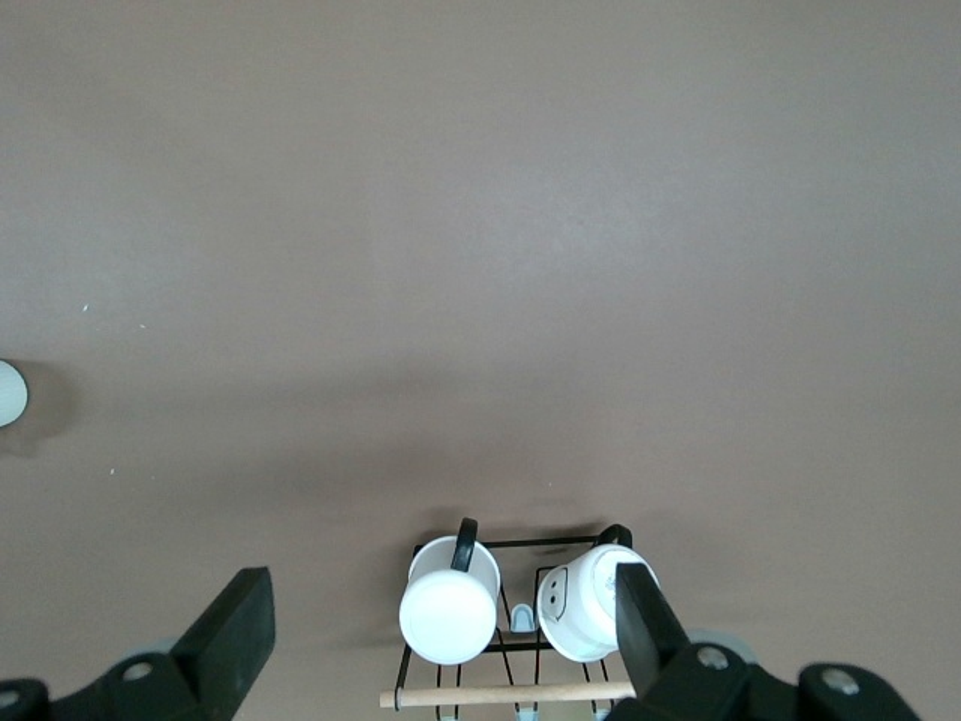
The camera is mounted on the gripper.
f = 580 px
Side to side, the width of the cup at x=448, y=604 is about 3 in.
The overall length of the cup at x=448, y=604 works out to 5 in.
